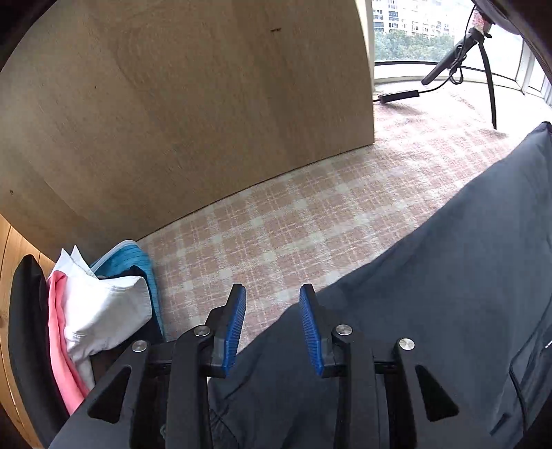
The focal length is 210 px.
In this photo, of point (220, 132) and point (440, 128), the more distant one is point (440, 128).
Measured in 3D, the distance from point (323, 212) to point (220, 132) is 12.6 centimetres.
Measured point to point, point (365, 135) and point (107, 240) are 36.3 centimetres apart.
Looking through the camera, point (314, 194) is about 21.7 centimetres away.
